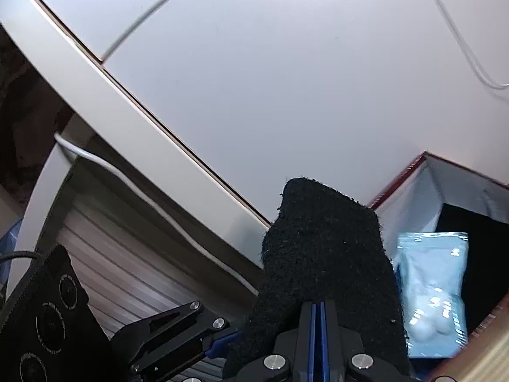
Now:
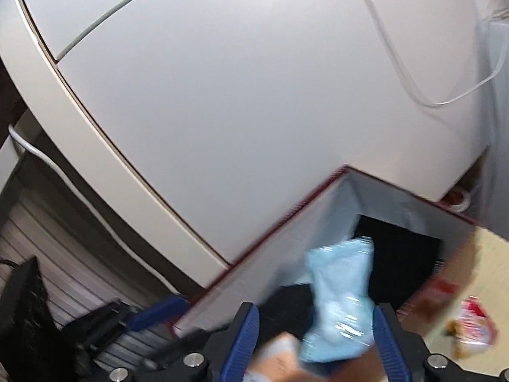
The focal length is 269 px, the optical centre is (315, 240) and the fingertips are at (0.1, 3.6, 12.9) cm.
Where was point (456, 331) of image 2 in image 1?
out of view
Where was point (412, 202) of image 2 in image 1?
[494, 189]
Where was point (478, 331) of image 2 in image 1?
out of view
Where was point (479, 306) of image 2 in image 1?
out of view
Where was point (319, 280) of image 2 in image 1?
[409, 268]
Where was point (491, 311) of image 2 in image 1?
out of view
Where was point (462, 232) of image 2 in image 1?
out of view
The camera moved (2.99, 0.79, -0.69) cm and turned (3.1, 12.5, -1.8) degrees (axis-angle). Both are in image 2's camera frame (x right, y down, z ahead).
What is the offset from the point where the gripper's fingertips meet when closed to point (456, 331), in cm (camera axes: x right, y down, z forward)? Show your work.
In image 1: out of view, so can't triangulate
Depth by eye ≈ 22.9 cm
Right of the camera ≈ 14.0 cm
Down from the camera ≈ 9.1 cm
Offset = (right, down, depth) - fingertips = (14.0, 9.1, 22.9) - (0.1, 3.6, 12.9) = (13.9, 5.5, 10.0) cm
Between the fingers? no
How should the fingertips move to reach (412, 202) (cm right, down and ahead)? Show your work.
In image 1: (494, 189)
Lens distortion: too large to triangulate
Depth by eye ≈ 26.5 cm
Right of the camera ≈ 10.2 cm
Down from the camera ≈ -3.9 cm
Offset = (right, down, depth) - fingertips = (10.2, -3.9, 26.5) - (0.1, 3.6, 12.9) = (10.1, -7.5, 13.6) cm
Between the fingers? no
